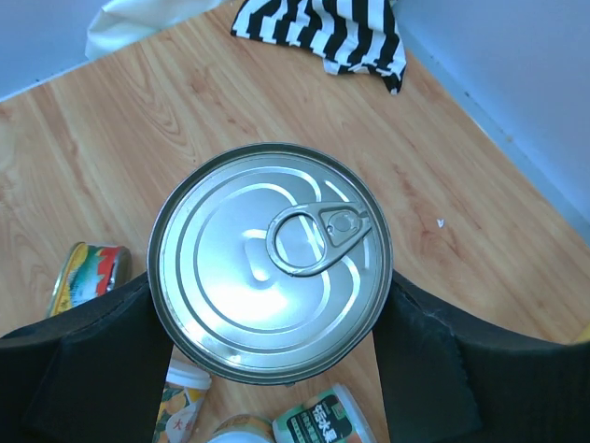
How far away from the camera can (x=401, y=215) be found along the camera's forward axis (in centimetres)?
42.5

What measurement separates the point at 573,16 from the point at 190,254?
0.439 metres

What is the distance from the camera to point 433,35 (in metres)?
0.502

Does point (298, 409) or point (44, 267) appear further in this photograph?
point (44, 267)

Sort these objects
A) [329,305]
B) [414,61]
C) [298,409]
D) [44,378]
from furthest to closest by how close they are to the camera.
1. [414,61]
2. [298,409]
3. [329,305]
4. [44,378]

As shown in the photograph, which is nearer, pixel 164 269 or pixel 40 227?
pixel 164 269

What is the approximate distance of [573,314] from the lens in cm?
39.8

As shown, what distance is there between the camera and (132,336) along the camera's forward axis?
0.321 ft

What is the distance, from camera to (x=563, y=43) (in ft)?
1.214

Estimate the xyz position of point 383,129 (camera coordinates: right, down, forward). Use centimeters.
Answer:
(11.2, -11.7, 46.1)

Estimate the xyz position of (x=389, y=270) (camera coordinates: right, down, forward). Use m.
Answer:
(0.027, 0.014, 0.105)

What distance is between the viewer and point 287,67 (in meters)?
0.484

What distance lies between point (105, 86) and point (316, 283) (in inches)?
18.70

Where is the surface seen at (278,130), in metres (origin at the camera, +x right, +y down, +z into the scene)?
(-0.020, -0.113, 0.452)

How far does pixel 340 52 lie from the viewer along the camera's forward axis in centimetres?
48.1

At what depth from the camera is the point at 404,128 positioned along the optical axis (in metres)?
0.463

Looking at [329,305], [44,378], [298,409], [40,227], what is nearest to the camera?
[44,378]

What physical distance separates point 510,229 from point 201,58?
1.461ft

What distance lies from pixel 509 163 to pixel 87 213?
0.510 metres

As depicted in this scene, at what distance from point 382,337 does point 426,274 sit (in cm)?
30.5

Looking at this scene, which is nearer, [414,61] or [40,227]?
[40,227]

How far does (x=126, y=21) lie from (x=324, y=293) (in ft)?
1.734

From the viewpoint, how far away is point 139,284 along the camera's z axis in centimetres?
11.2
